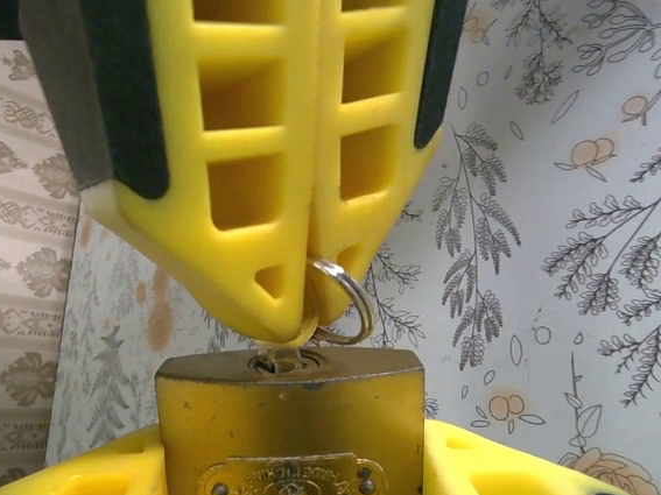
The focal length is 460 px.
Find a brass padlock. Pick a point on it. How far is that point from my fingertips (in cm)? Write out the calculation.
Where the fingertips would meet: at (300, 446), depth: about 9.4 cm
Brass padlock: at (296, 465), depth: about 7.6 cm
Ahead = object depth - fingertip depth = 7.6 - 9.4 = -1.8 cm
Right of the fingertips: about -0.1 cm
Down from the fingertips: about -0.3 cm
Straight-line distance = sqrt(ahead^2 + right^2 + down^2) = sqrt((-1.8)^2 + (-0.1)^2 + (-0.3)^2) = 1.8 cm
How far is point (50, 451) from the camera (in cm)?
54.3
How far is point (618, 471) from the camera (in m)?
0.144
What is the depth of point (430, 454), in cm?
7.7
